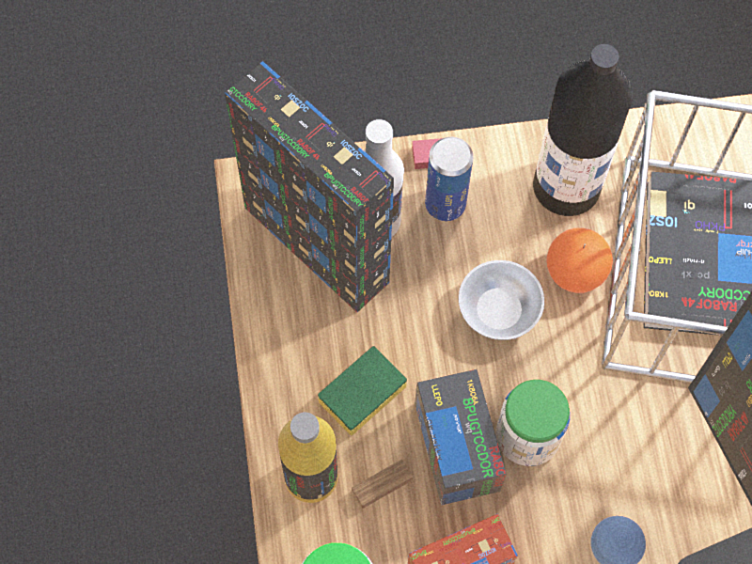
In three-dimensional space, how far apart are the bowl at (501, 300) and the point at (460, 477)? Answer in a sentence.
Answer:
The 3D distance between the bowl at (501, 300) and the point at (460, 477) comes to 27 centimeters.
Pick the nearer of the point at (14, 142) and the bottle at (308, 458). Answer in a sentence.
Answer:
Between the point at (14, 142) and the bottle at (308, 458), the lens is nearest to the bottle at (308, 458).
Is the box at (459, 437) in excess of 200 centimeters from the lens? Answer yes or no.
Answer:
no
